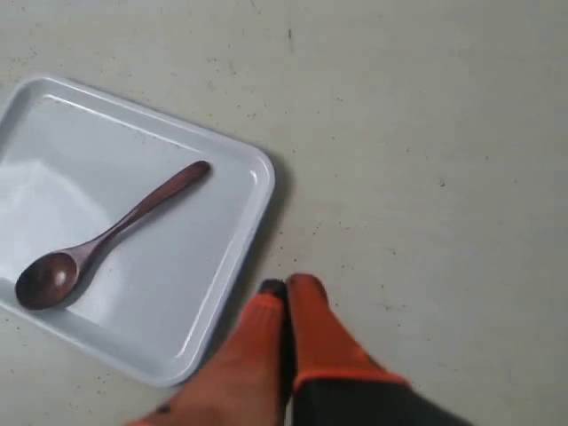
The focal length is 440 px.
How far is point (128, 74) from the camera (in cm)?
40.6
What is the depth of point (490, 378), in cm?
30.2
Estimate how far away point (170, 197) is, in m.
0.36
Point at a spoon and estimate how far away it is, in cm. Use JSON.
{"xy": [51, 277], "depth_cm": 35.8}
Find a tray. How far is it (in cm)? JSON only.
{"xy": [83, 151], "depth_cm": 38.9}
